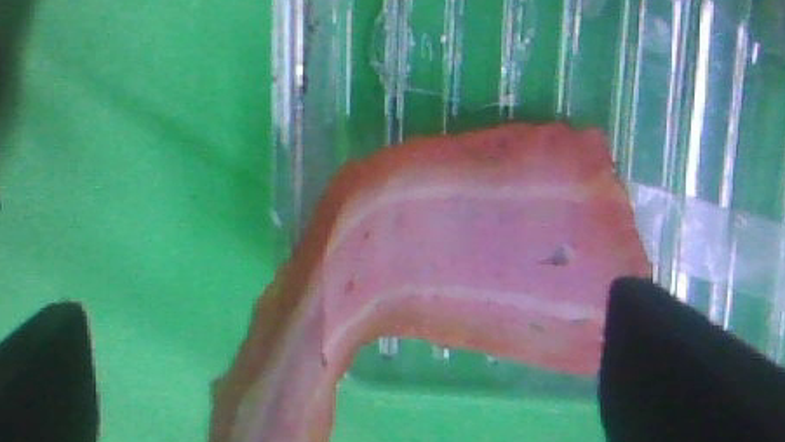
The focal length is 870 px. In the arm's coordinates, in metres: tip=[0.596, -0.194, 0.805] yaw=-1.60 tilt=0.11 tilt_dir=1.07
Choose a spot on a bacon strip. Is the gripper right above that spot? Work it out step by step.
Bacon strip: pixel (484, 241)
Where the gripper would land: (341, 293)
Offset right in the picture ≈ 0.025 m
Offset up in the picture ≈ -0.005 m, after correcting for the viewing angle (in raw pixels, the point is above the landing spot)
Picture right, in the arm's axes = (cos(yaw), sin(yaw)) = (cos(-1.60), sin(-1.60)) = (-0.029, -1.000)
Picture up, in the arm's axes = (-sin(yaw), cos(yaw)) = (1.000, -0.029)
Move = offset right × picture right + offset up × picture up = 0.025 × (-0.029, -1.000) + (-0.005) × (1.000, -0.029) = (-0.006, -0.025) m
New position = tip + move = (0.596, -0.194) + (-0.006, -0.025) = (0.590, -0.219) m
Distance to move = √((-0.006)² + (-0.025)²) = 0.026 m
Lined up (within 0.02 m)? 0.026 ≥ 0.02, so no
